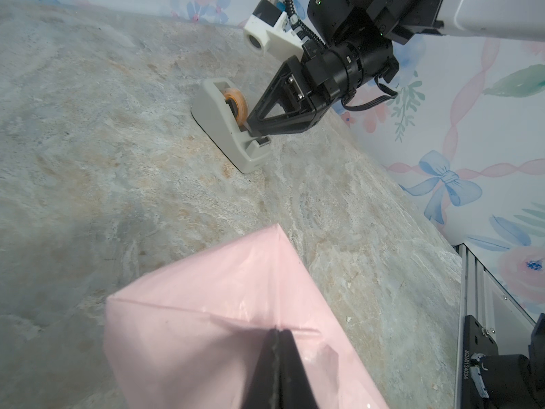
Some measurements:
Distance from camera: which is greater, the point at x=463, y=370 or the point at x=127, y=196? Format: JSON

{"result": "point at x=463, y=370"}

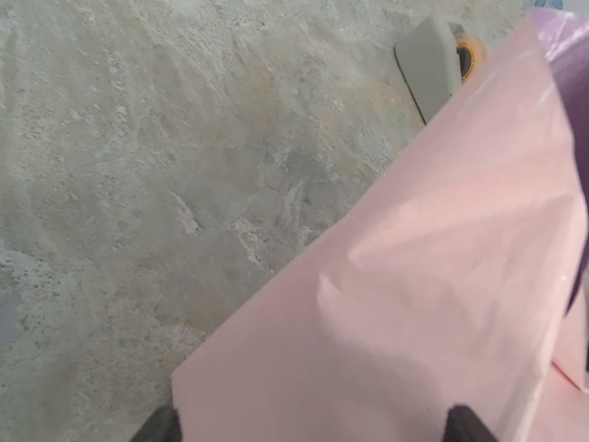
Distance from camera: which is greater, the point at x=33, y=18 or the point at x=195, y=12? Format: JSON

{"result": "point at x=195, y=12"}

